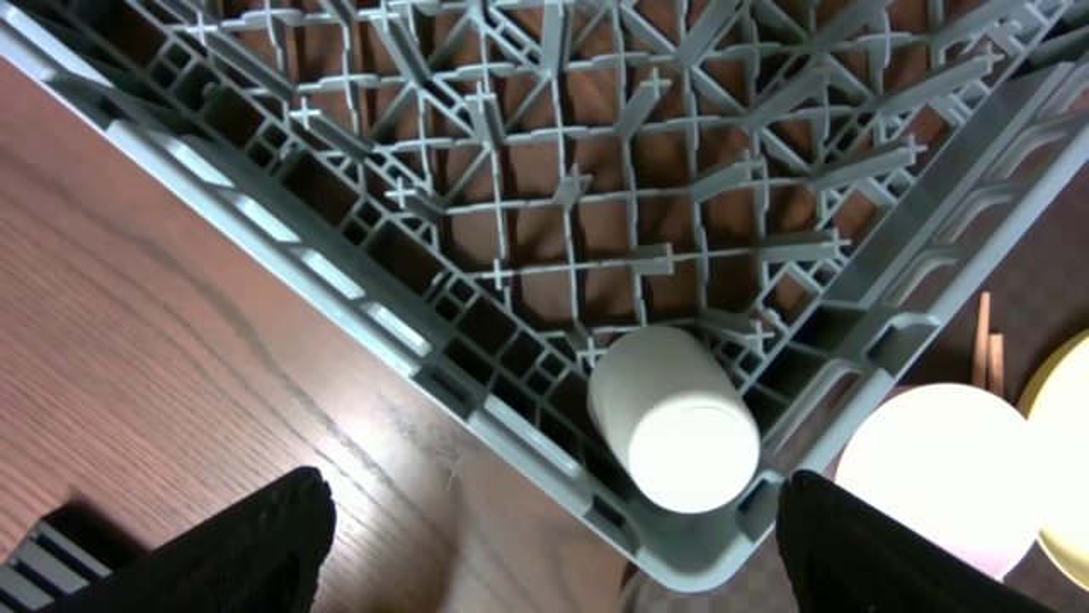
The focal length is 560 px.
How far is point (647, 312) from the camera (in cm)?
32.7
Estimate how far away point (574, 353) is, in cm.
32.3
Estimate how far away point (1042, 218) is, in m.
0.334
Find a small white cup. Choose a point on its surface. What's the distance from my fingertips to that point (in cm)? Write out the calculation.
Where the fingertips would meet: at (543, 503), depth ≈ 9.5 cm
Small white cup: at (671, 416), depth ≈ 23.1 cm
Forward = object depth − fingertip depth = 23.1 − 9.5 = 13.6 cm
Right of the fingertips ≈ 5.2 cm
Down from the fingertips ≈ 1.2 cm
Total distance = √(forward² + right² + down²) = √(13.6² + 5.2² + 1.2²) = 14.6 cm
